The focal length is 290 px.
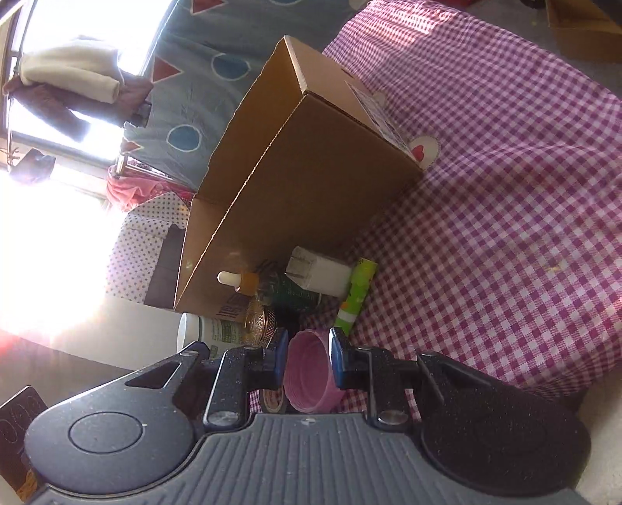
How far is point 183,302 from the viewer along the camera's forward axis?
11.89 inches

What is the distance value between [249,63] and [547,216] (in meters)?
1.490

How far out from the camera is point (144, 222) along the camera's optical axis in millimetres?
1167

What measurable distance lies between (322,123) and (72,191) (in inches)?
89.43

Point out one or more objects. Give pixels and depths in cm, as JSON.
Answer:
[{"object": "pink cap", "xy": [311, 379], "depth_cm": 23.6}]

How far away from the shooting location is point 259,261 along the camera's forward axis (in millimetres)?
256

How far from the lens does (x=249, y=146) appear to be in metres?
0.368

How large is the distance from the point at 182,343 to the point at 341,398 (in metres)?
0.164

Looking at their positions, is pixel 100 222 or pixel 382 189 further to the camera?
pixel 100 222

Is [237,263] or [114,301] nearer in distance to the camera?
[237,263]

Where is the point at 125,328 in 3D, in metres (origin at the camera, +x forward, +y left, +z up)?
(0.891, 0.665, -0.229)

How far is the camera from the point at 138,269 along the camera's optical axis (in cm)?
108.4

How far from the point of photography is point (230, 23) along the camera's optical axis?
0.968m

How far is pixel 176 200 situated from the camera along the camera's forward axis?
1.352 metres

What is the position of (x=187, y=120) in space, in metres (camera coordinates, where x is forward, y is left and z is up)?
(1.368, 0.667, 0.802)

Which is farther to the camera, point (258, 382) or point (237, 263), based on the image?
point (237, 263)

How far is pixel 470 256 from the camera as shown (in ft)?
0.483

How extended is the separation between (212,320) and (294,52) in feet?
0.875
